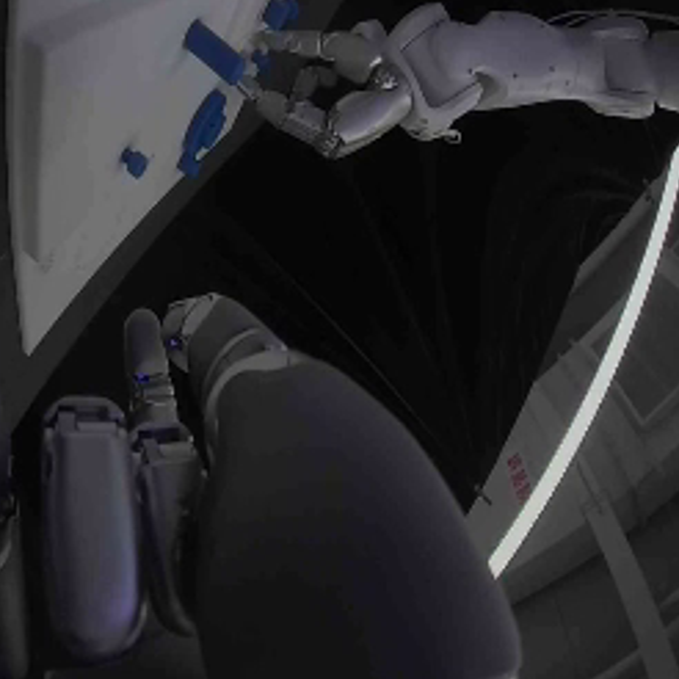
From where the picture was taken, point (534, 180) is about 1116 mm away.
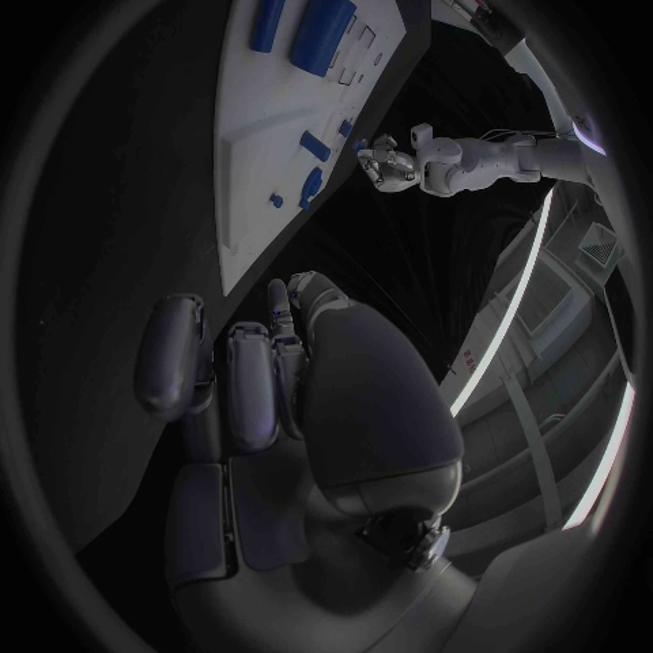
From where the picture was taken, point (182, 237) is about 119 mm away.
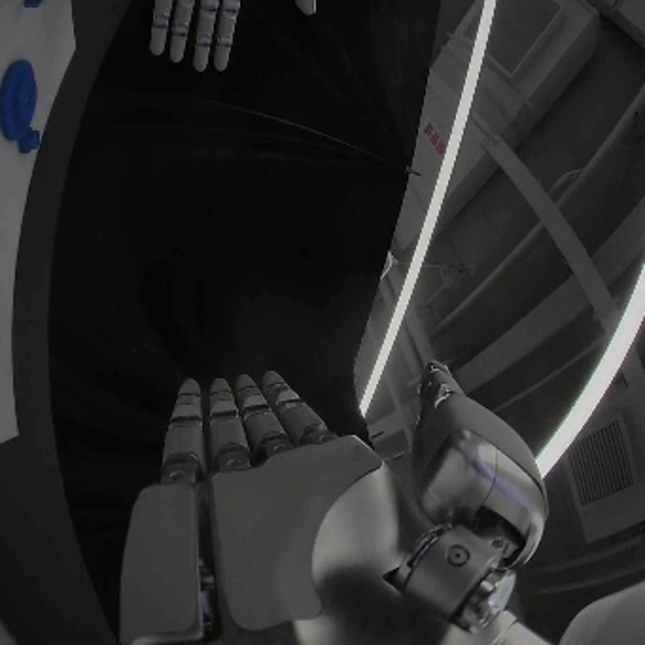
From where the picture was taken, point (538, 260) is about 2045 mm away.
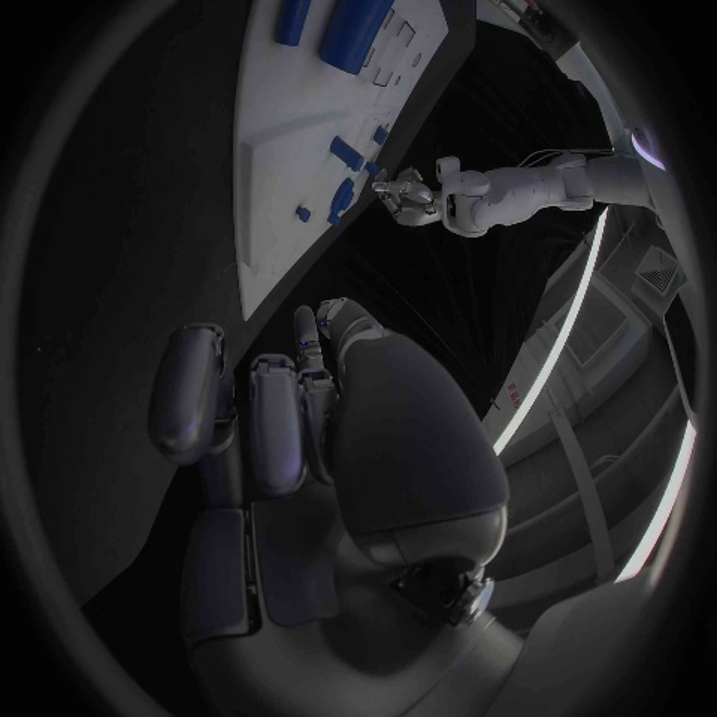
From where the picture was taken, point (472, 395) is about 1108 mm away.
